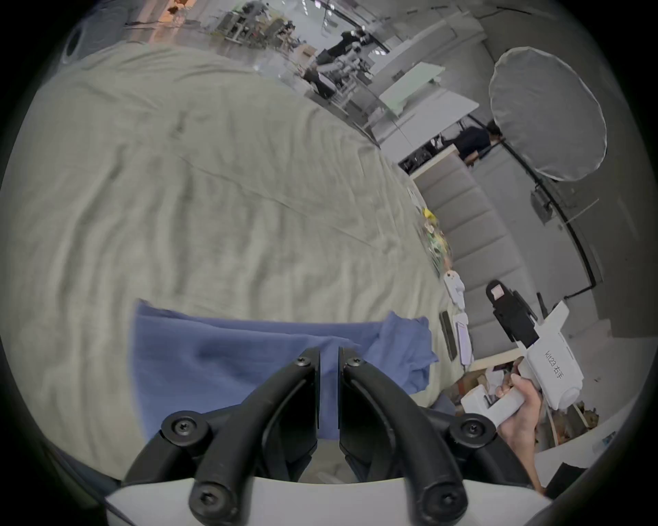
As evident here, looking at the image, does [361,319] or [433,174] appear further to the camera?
[433,174]

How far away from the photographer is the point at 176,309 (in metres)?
0.142

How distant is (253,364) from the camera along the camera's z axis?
0.165 metres

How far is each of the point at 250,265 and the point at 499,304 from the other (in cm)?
35.8

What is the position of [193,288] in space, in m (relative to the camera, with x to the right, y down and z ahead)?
(-0.133, 0.024, 0.161)

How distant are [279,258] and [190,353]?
6.08 inches

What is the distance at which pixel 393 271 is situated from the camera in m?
0.437

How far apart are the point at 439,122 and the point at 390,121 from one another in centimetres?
134.1

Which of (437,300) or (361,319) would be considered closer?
(361,319)

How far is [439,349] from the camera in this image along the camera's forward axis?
17.77 inches

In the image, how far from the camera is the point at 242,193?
0.808 feet

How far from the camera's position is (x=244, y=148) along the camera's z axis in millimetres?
284

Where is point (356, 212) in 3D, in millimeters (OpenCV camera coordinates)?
(63, -118, 437)

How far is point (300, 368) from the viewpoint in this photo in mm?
82

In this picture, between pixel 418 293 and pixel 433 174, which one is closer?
pixel 418 293

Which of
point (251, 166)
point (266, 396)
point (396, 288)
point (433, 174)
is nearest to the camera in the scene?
point (266, 396)

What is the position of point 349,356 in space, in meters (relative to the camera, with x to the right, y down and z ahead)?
(0.010, 0.048, 0.093)

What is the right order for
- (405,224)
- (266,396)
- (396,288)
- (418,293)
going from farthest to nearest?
(405,224) → (418,293) → (396,288) → (266,396)

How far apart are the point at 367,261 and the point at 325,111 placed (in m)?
0.762

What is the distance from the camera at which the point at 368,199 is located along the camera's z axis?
0.516m

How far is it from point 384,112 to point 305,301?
15.043 ft

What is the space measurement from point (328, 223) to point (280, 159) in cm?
16.1

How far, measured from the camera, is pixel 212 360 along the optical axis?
14.3 cm
